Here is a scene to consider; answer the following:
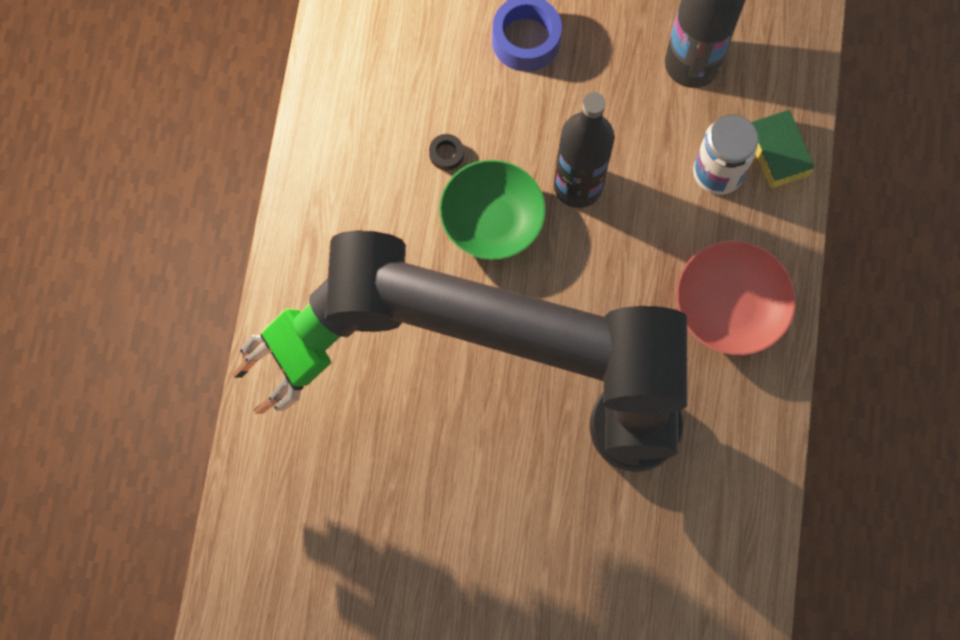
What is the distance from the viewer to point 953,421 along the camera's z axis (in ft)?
10.193

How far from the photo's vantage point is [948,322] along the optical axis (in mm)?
3166

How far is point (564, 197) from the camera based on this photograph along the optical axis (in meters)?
2.250

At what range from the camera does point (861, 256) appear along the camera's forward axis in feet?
10.514

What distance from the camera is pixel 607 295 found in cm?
223.4

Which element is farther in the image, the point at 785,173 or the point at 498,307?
the point at 785,173

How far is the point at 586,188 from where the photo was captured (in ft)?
7.196

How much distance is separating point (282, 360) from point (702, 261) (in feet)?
2.117

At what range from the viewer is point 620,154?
2296 millimetres

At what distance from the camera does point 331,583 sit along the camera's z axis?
2.114 metres

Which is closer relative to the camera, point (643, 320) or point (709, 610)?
point (643, 320)

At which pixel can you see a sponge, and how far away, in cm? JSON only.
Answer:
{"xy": [782, 149], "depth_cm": 226.1}

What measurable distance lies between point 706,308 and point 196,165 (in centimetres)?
143.3

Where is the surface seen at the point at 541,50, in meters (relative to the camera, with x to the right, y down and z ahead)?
(0.094, -0.411, 2.291)

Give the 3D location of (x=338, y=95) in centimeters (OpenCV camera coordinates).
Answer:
(-21.9, -34.7, 232.0)

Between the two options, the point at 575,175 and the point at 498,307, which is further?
the point at 575,175

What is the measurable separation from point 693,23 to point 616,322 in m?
0.570

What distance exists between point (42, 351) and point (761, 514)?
1659mm
